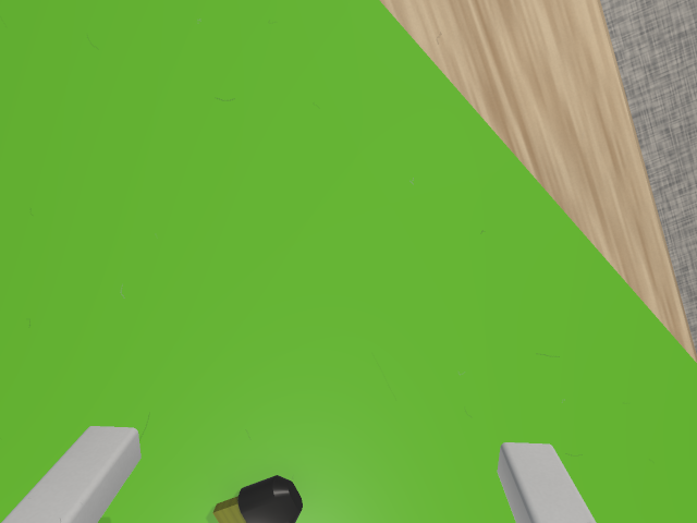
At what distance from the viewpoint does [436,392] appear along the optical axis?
0.782 ft

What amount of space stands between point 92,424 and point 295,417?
0.11 metres

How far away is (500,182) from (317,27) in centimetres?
10.0

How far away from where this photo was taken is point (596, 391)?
23.4cm

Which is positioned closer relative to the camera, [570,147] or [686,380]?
[570,147]

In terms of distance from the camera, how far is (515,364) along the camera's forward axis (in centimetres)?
23.3

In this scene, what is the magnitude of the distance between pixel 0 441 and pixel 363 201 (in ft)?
0.75

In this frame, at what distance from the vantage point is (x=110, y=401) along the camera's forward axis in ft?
0.81

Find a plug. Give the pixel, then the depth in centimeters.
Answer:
[263,503], 24.2 centimeters

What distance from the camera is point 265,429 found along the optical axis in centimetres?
24.8

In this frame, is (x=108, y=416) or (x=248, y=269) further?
(x=108, y=416)

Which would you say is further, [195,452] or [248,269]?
[195,452]

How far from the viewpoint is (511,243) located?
217 mm

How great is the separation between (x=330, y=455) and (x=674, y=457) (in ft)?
0.57

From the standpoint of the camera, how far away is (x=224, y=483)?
0.26 m

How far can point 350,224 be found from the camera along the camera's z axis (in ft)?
0.72

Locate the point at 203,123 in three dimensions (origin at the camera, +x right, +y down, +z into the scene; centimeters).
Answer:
(-6.3, -5.9, 21.0)

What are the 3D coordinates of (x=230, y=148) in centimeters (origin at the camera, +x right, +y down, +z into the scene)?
(-5.1, -4.9, 21.2)
